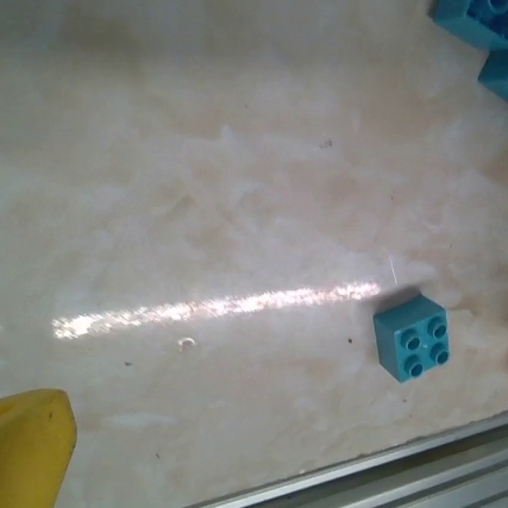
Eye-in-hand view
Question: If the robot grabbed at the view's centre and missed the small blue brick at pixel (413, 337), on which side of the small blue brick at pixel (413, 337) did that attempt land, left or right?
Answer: left

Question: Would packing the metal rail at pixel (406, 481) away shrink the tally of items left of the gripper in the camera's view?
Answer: no

